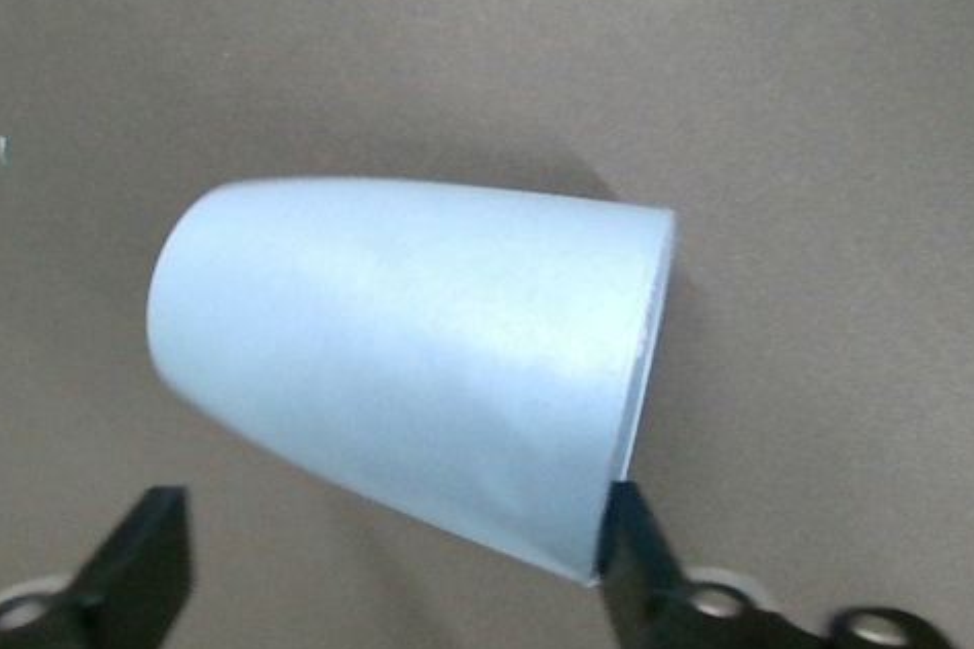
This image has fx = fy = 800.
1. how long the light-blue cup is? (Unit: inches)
The span of the light-blue cup along its longest direction is 4.8 inches.
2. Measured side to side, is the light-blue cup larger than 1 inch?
yes
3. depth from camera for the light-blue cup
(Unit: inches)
The range from the camera to the light-blue cup is 5.4 inches.
